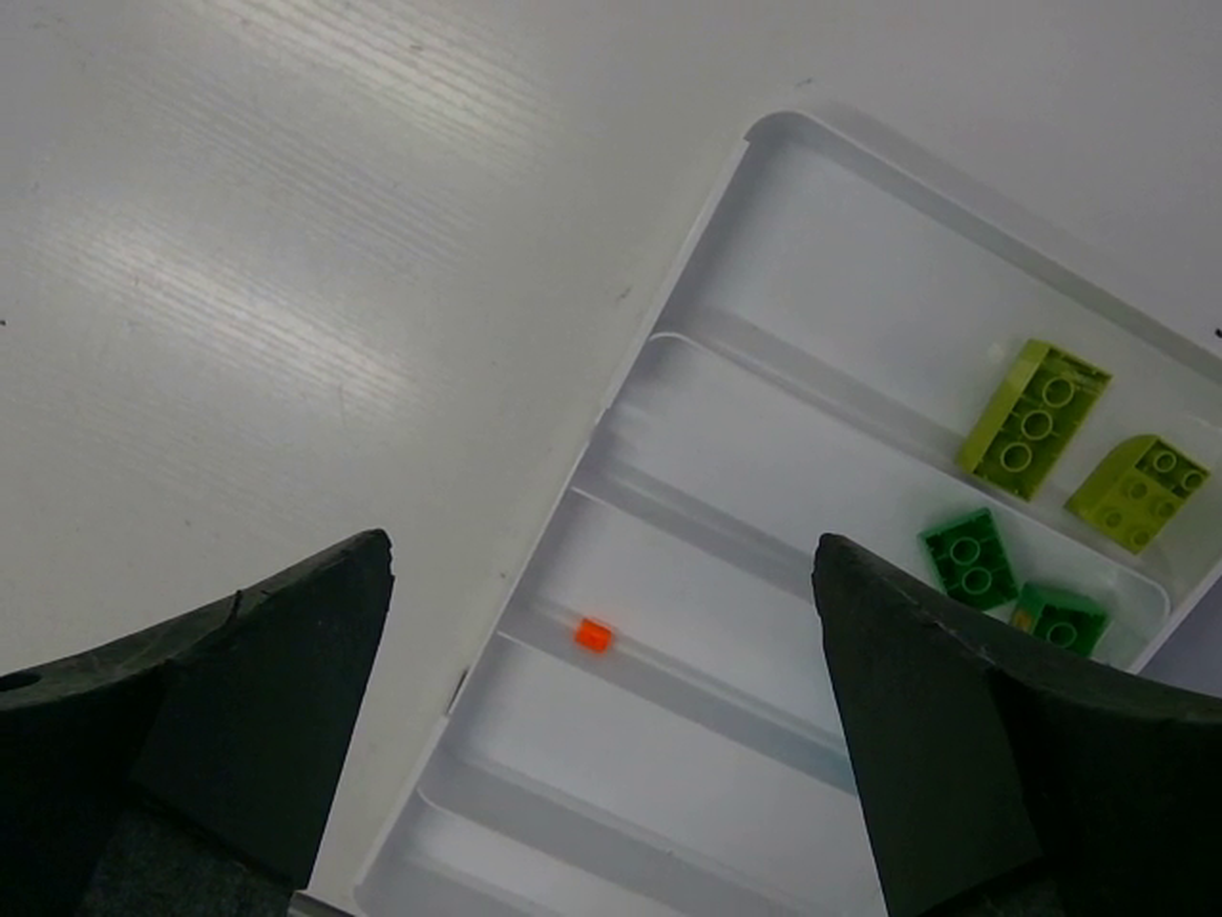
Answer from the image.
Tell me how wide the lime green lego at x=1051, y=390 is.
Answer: About 3.7 centimeters
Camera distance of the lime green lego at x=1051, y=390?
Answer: About 32.1 centimeters
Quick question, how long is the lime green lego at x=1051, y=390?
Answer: About 6.2 centimeters
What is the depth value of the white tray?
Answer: About 33.3 centimeters
